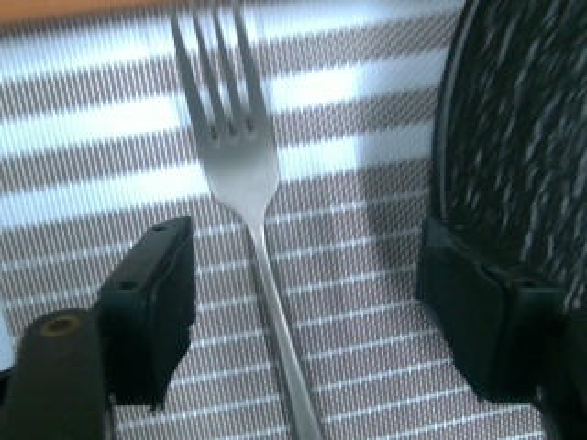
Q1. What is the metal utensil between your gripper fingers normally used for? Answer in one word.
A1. Eating

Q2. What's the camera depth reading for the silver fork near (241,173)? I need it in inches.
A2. I'd estimate 5.2 inches.

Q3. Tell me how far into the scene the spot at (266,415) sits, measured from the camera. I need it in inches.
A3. Estimated at 5.8 inches.

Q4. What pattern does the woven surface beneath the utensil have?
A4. It has light and greyish-brown stripes.

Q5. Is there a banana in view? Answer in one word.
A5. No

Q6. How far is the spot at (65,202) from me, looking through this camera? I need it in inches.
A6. 5.0 inches from the camera.

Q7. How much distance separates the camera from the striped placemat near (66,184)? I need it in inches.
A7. Maybe 4.9 inches.

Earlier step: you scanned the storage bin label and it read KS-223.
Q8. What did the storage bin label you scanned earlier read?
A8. It read KS-223.

